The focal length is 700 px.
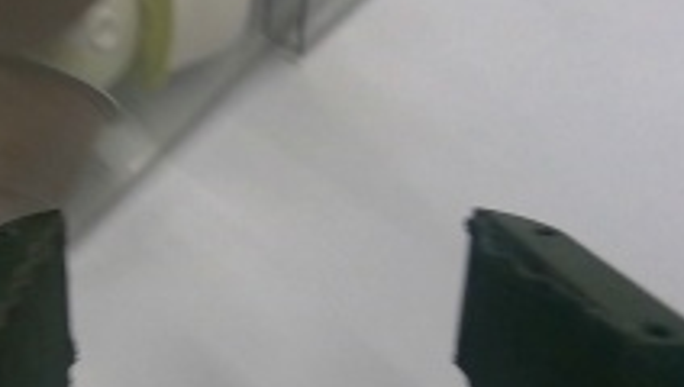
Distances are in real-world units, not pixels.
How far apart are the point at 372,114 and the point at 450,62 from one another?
33 mm

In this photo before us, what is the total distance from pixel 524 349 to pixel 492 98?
14.3cm

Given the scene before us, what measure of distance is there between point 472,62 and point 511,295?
0.489 feet

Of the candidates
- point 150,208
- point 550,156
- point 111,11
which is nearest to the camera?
point 111,11

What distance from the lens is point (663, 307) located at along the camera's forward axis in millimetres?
79

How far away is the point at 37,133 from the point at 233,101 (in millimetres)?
72

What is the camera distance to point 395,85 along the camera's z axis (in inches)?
8.71

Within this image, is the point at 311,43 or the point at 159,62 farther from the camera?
the point at 311,43

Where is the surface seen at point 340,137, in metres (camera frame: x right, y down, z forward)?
(-0.001, -0.016, 0.208)

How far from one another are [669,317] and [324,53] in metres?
0.163

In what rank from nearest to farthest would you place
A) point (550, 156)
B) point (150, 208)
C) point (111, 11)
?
point (111, 11), point (150, 208), point (550, 156)

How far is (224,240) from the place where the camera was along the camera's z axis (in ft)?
0.607

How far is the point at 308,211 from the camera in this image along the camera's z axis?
19.3cm

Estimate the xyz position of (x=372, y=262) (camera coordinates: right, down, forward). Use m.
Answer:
(0.007, 0.018, 0.187)

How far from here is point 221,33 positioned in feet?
0.621

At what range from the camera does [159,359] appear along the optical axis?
0.539ft

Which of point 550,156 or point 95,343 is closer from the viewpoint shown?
point 95,343

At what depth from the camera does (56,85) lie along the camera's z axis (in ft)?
0.486

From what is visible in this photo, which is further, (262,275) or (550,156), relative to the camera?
(550,156)

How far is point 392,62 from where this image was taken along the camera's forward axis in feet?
0.742

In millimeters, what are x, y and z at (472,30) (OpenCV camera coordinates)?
(40, -52, 237)

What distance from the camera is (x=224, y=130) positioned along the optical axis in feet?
0.671
